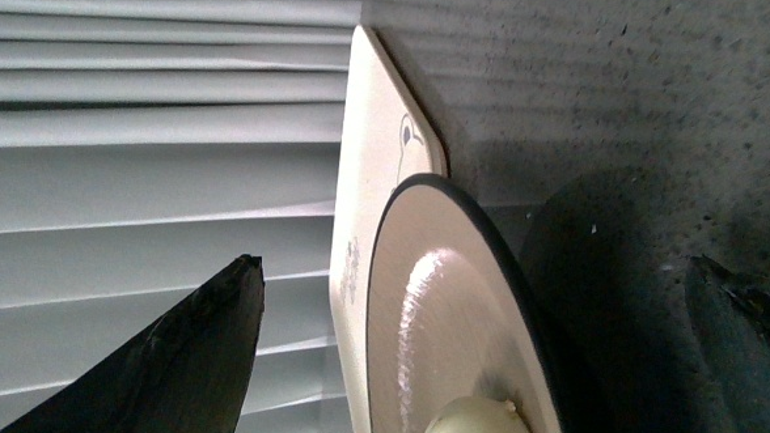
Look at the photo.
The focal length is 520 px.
the cream-white bun near (476,428) distance (gripper tips):
4.1 inches
